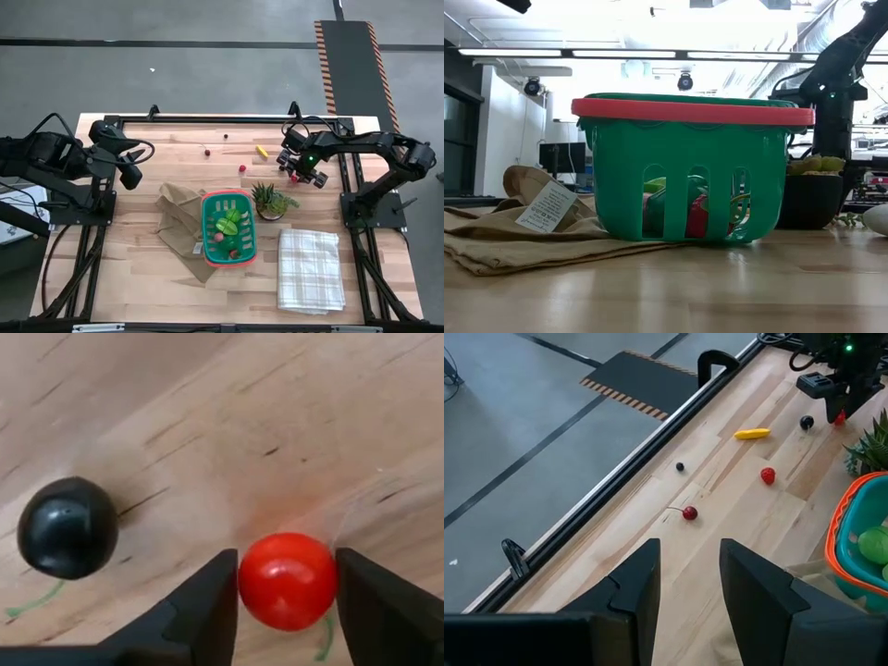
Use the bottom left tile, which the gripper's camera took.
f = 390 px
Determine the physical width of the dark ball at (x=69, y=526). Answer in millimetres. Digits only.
23
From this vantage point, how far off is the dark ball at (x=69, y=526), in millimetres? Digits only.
93
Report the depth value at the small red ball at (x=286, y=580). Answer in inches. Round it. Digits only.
4
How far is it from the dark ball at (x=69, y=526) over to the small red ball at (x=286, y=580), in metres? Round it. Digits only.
0.05
